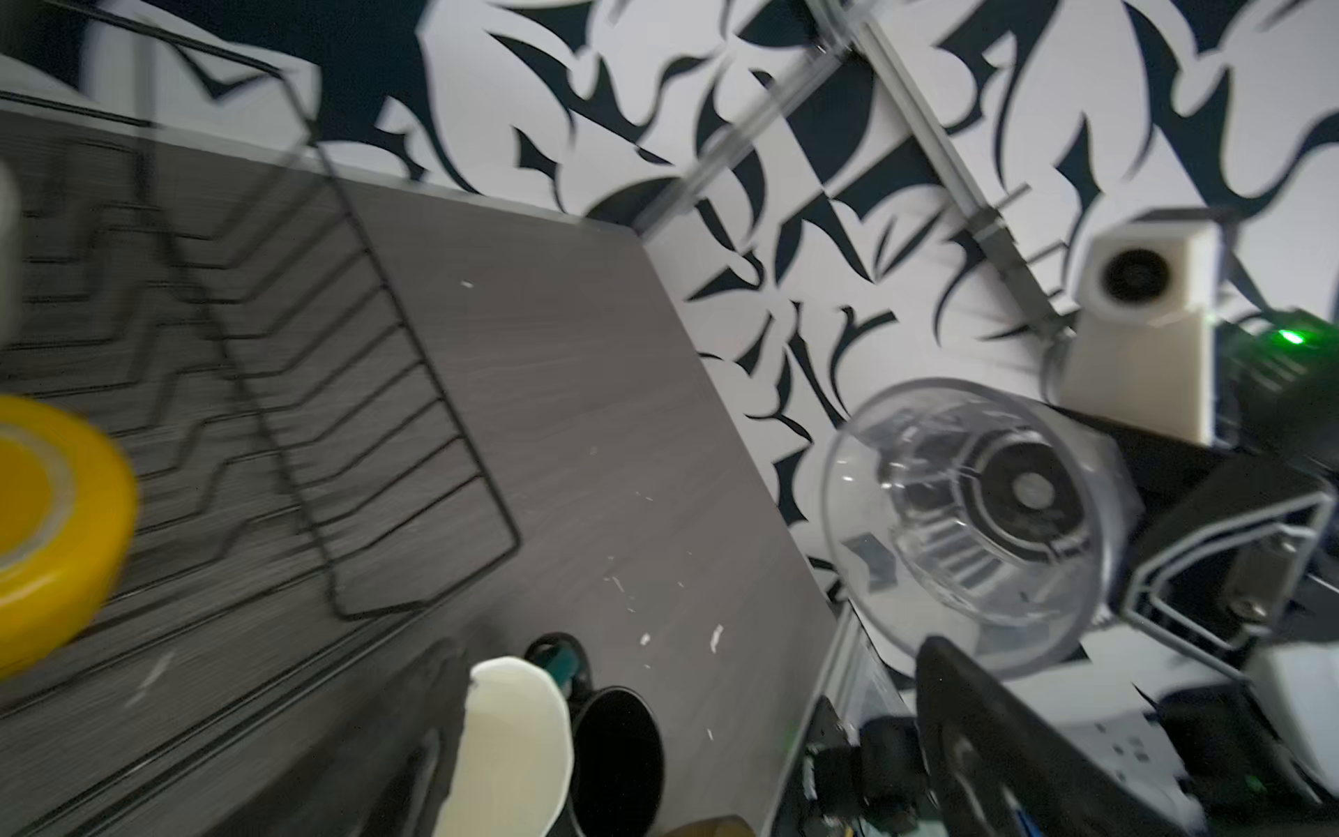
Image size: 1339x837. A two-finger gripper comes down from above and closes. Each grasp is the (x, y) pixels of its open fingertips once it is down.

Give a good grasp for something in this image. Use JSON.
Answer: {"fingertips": [[449, 472], [492, 472]]}

